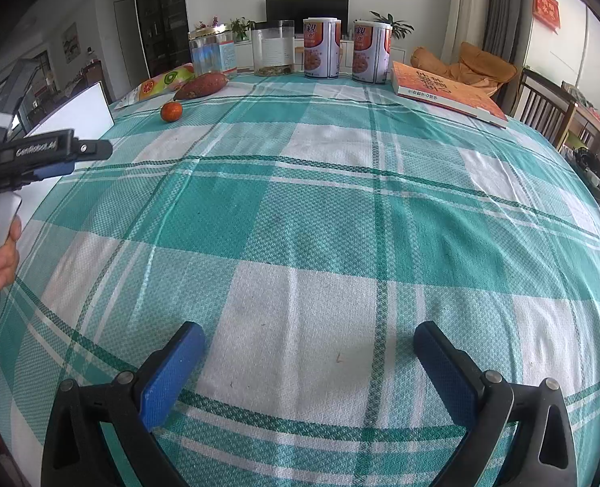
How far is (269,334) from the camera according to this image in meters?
0.108

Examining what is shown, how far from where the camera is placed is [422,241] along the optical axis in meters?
0.139

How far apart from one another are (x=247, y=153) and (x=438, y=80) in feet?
1.276

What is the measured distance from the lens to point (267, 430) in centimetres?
8.0

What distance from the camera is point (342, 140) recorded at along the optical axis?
21.0cm

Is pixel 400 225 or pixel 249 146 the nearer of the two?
pixel 400 225

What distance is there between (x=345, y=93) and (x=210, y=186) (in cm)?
25.3

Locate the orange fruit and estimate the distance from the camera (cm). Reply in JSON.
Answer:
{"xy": [171, 111], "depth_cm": 26.6}

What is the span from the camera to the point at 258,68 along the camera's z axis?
389mm

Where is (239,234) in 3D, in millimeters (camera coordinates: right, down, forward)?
(-37, -6, 147)

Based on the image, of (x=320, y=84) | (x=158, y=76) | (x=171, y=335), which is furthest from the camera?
(x=158, y=76)

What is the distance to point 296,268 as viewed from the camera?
5.15 inches

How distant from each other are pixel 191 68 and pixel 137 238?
1.631 feet

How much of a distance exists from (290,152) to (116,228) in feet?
0.511

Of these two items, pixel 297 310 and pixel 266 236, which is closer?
pixel 297 310

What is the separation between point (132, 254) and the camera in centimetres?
13.9

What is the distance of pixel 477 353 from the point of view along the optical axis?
9.3 centimetres

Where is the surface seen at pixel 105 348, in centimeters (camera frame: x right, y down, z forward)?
(-11.0, 5.8, 9.8)
